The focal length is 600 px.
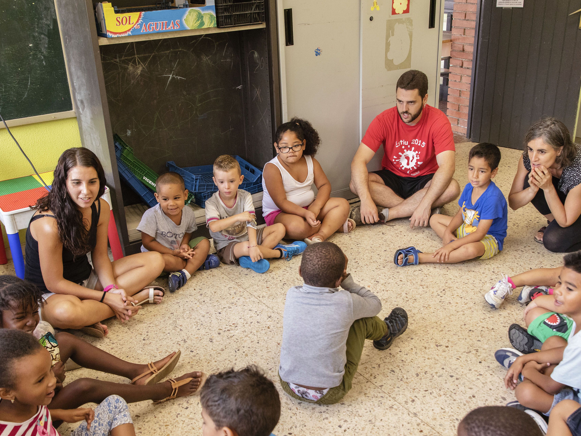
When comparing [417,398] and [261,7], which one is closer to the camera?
[417,398]

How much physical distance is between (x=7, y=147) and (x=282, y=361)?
7.33 ft

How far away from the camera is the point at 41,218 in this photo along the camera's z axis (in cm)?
252

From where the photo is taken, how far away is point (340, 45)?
379 centimetres

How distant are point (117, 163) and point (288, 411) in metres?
1.99

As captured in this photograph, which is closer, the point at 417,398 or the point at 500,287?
the point at 417,398

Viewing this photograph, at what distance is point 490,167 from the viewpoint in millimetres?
3168

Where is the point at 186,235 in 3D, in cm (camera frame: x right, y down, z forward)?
(-57, 10, 327)

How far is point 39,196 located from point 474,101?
12.3ft

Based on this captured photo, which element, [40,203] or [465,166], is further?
[465,166]

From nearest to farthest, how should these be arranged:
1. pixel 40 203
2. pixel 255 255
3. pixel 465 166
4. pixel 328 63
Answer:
pixel 40 203 < pixel 255 255 < pixel 328 63 < pixel 465 166

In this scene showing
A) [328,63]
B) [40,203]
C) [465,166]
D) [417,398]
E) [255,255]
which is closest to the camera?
[417,398]

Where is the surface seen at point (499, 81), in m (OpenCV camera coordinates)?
(1.75, -1.14, 5.07)

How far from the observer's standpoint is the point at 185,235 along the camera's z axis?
3.26 meters

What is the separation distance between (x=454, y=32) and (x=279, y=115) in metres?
2.59

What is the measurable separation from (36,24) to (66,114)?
19.7 inches

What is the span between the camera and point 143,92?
381 cm

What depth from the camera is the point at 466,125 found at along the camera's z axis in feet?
17.8

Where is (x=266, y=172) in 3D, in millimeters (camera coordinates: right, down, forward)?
(-139, -259, 3463)

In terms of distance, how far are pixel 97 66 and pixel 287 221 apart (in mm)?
1289

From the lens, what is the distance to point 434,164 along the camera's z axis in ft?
12.6

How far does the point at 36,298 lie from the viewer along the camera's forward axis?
80.4 inches

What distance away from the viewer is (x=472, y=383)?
2234 mm
